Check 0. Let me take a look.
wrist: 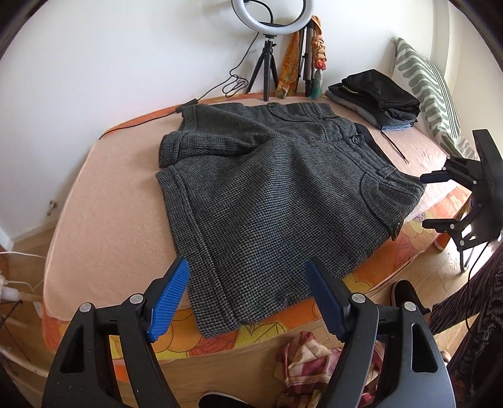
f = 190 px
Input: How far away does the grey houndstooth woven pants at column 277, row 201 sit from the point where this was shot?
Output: 0.216 m
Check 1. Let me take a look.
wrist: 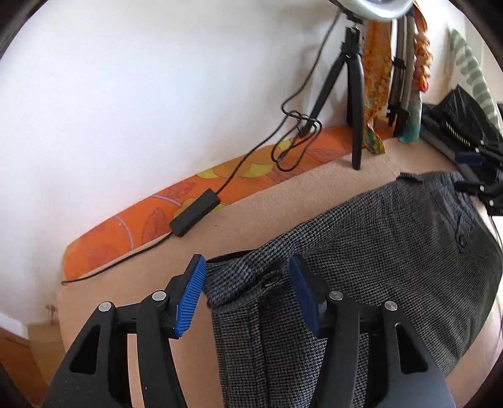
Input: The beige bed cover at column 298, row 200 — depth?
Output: 0.223 m
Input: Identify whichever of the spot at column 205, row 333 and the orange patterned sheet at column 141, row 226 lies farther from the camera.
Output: The orange patterned sheet at column 141, row 226
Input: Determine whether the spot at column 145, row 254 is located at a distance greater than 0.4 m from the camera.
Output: No
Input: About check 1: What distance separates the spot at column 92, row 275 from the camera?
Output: 0.199 m
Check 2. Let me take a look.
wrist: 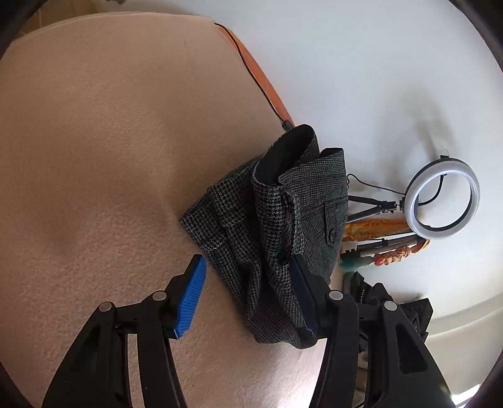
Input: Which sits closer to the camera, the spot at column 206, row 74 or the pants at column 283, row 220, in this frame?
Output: The pants at column 283, row 220
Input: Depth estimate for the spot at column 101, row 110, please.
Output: 0.090 m
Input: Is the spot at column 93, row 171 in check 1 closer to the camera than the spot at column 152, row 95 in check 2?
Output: No
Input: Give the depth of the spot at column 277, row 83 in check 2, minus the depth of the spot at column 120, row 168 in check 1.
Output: 0.154 m
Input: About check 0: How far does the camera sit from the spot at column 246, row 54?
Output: 0.472 m
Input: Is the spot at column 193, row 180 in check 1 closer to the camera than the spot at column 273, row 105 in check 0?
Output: Yes
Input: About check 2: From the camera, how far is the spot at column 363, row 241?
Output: 0.537 m
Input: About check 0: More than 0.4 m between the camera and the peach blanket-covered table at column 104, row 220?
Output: No
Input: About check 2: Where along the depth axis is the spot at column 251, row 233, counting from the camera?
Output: 0.143 m
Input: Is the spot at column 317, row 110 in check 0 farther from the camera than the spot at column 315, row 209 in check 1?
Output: Yes
